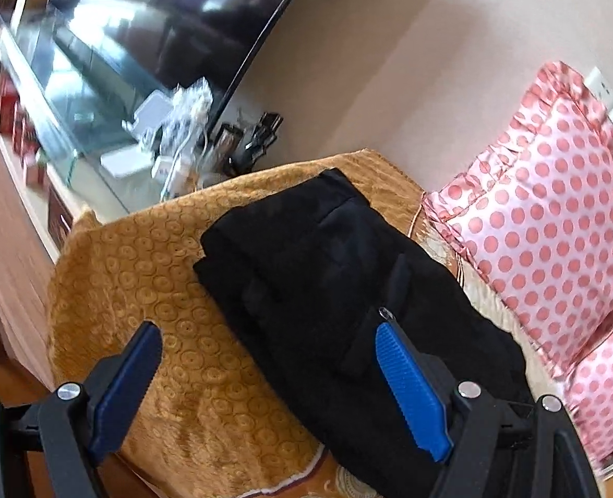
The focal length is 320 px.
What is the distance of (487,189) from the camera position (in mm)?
511

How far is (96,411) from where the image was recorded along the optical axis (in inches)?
2.22

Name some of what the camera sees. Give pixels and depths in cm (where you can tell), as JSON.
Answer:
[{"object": "glass TV stand", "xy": [73, 101]}, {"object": "pink polka-dot pillow", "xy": [569, 226]}, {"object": "orange patterned bedspread", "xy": [146, 278], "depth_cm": 14.4}]

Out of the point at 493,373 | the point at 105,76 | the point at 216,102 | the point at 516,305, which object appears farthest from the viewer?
the point at 105,76

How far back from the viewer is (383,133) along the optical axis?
64.1 cm

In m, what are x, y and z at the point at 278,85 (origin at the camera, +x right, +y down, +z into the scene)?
(-0.058, -0.390, 0.692)

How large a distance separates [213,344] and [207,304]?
0.078 ft

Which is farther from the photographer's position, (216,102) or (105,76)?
(105,76)

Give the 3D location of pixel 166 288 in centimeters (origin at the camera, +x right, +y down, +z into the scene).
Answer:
(-7.0, 2.0, 14.9)

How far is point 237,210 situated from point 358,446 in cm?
13.6

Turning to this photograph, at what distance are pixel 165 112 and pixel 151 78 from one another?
0.809 feet

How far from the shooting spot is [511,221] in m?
0.47

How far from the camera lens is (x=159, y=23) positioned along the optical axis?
57.6cm

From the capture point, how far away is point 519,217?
460mm

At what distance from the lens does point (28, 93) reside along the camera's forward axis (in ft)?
1.90

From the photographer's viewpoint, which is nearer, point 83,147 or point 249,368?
point 249,368

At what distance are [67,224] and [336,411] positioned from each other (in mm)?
737

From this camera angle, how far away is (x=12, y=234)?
0.65 m
